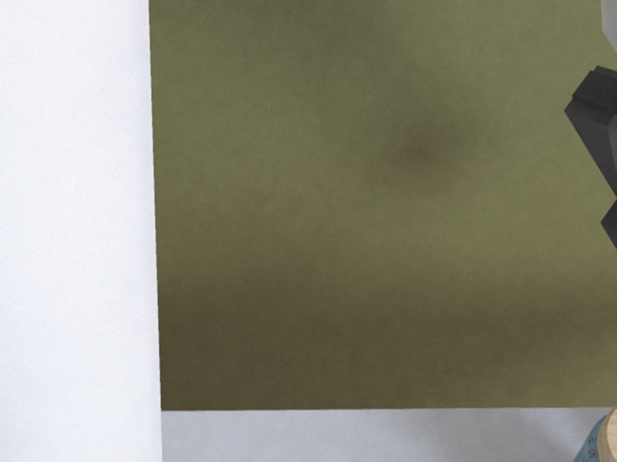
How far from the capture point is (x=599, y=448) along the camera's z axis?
1.325ft

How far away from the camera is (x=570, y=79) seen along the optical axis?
657 mm

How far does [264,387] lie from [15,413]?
862 mm

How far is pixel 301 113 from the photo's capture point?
67.9cm

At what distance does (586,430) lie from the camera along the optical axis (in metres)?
0.55

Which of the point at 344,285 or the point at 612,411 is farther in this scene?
the point at 344,285

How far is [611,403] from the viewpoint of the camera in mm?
1076

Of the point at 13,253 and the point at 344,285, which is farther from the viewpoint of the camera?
the point at 344,285

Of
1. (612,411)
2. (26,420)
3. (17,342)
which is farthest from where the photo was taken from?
(612,411)

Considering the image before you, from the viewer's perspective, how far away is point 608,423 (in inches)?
15.98

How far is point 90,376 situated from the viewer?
0.19 meters

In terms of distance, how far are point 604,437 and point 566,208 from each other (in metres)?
0.42

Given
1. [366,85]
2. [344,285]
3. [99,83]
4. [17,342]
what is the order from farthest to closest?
[344,285]
[366,85]
[17,342]
[99,83]

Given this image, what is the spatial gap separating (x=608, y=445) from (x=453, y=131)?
379 millimetres

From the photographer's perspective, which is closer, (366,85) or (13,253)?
(13,253)

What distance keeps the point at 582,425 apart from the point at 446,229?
0.982 feet

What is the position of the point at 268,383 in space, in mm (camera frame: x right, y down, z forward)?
(-60, 230, 1020)

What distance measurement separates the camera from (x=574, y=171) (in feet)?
2.42

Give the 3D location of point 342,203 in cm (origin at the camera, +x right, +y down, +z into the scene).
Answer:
(3.8, -3.1, 76.6)

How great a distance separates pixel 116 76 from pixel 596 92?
343mm

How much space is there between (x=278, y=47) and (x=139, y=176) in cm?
48.1

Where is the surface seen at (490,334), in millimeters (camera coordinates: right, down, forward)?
(253, 144, 943)

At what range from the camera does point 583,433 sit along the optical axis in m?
0.55
